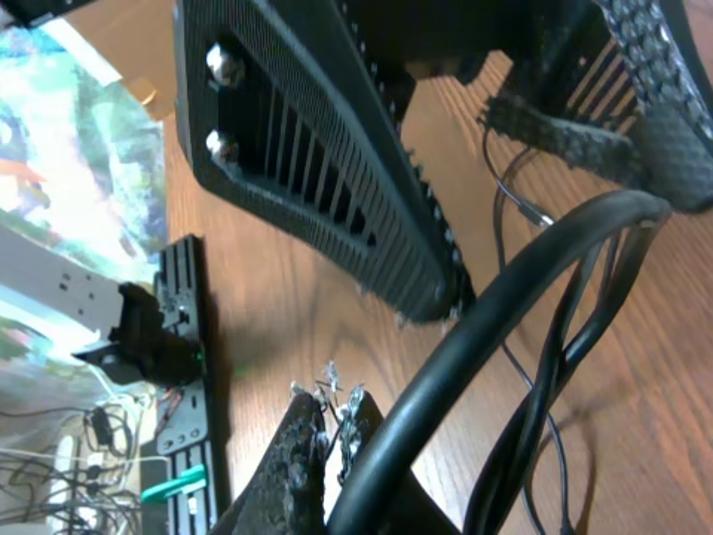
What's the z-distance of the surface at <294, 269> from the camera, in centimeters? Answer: About 60.2 cm.
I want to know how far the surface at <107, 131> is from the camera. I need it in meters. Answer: About 0.920 m.
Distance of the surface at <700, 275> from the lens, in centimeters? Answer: About 42.4 cm.
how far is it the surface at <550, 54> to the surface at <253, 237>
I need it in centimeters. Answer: About 55.0 cm.
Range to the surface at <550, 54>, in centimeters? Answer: About 14.8 cm.
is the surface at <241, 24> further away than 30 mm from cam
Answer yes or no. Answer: Yes.
